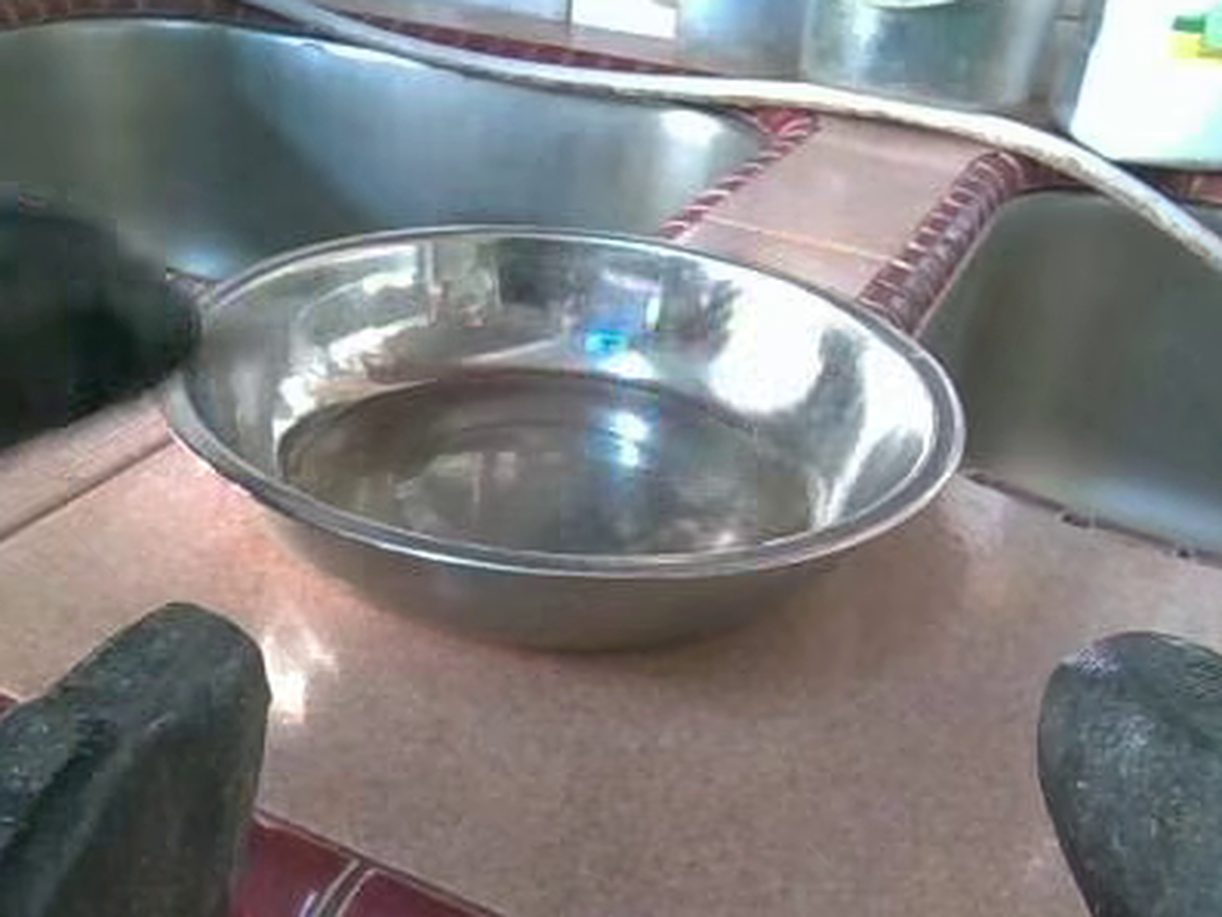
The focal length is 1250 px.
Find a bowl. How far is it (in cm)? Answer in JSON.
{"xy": [543, 438], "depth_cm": 26.4}
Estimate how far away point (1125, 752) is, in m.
0.092
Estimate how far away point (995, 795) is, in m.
0.183
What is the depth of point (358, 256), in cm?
26.8
